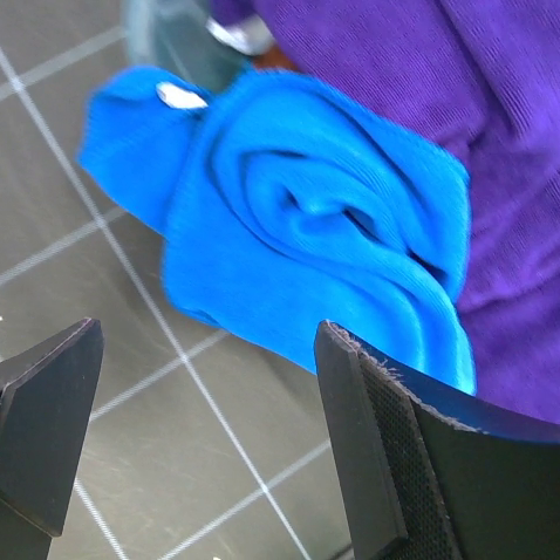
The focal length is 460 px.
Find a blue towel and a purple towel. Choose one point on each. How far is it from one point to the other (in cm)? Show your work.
Blue towel: pixel (302, 211), depth ≈ 21.9 cm
Purple towel: pixel (485, 76), depth ≈ 21.7 cm
Offset across the image ≈ 10.9 cm
Depth offset = 21.9 − 21.7 = 0.2 cm
Straight-line distance = √(offset across the image² + depth offset²) = √(10.9² + 0.2²) = 10.9 cm
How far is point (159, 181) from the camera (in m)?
0.24
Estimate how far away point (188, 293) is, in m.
0.21
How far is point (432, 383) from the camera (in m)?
0.10
